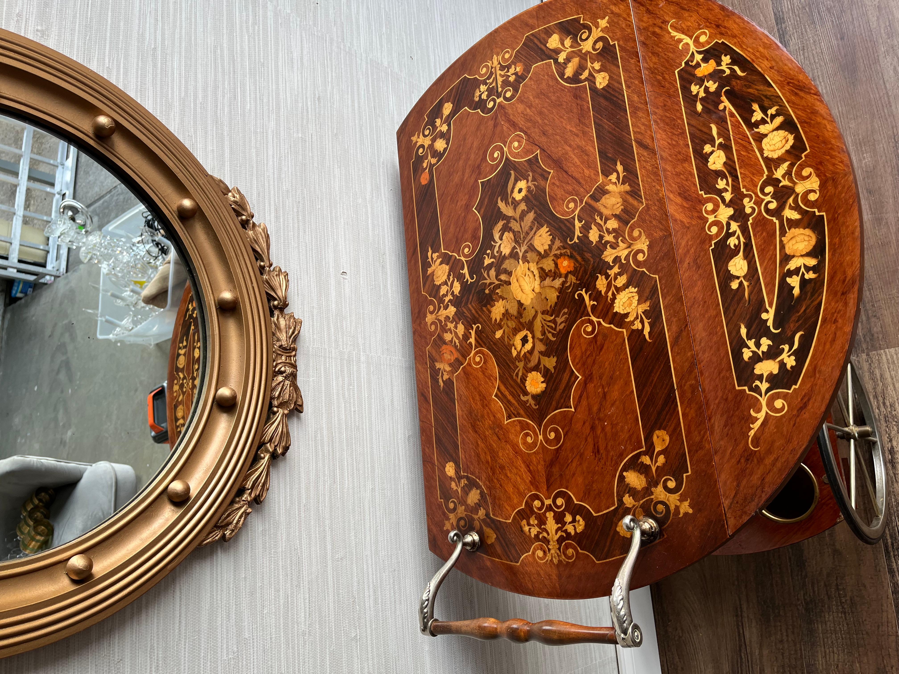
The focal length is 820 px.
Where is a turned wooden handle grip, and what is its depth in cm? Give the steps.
Location: (526, 631)
Endpoints: (431, 625), (614, 636)
Size in pixels = sqrt((614 - 431)**2 + (636 - 625)**2) = 183 px
Actual size ~ 22.0 cm
Depth = focal length * actual size / size in pixels = 820 * 22.0 / 183 = 98.6 cm
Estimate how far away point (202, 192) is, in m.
1.052
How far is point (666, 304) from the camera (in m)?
0.970
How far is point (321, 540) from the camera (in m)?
1.082
